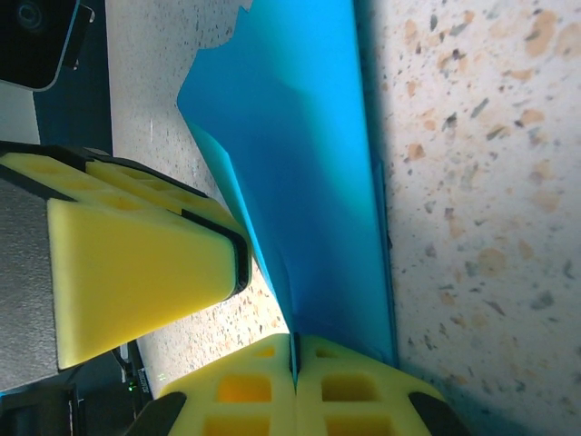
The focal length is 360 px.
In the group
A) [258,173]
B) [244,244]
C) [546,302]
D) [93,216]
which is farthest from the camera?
[258,173]

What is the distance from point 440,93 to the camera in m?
0.063

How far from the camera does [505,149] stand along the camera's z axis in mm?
55

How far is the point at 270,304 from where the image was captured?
0.128 meters

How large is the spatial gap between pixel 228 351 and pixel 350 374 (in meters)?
0.114

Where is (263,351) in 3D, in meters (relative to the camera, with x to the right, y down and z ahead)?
(-0.006, 0.029, 0.080)

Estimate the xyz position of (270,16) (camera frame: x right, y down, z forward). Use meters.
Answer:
(-0.006, -0.060, 0.104)

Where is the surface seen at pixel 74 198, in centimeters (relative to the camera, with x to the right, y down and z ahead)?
(-4.6, -0.5, 7.4)

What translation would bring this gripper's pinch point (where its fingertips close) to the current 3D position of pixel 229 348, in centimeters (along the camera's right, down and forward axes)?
(-3.1, 2.6, 7.6)

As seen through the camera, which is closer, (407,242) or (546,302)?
(546,302)

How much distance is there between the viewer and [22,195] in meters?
0.070

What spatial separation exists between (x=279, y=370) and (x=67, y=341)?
1.73 inches

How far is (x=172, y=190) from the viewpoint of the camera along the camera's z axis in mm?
116

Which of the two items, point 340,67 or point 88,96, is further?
point 88,96

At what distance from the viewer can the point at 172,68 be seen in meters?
0.219

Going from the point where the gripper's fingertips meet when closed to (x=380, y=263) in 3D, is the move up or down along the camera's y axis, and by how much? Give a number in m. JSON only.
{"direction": "up", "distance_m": 0.025}

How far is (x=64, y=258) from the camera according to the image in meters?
0.070

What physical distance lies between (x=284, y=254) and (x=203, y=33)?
122mm

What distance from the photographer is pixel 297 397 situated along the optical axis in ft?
0.201

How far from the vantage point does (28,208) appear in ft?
0.230

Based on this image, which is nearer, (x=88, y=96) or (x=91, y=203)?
(x=91, y=203)

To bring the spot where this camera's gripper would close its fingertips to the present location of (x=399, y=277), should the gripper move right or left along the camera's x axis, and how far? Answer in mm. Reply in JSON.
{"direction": "right", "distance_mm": 21}

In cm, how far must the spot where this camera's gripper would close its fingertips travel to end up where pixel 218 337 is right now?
10.0

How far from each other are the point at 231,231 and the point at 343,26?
5.6 cm

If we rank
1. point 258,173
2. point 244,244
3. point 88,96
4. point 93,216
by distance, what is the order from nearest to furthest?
point 93,216
point 244,244
point 258,173
point 88,96

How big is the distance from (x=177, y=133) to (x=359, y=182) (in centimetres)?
17.1

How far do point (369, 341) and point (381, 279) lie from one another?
0.016 m
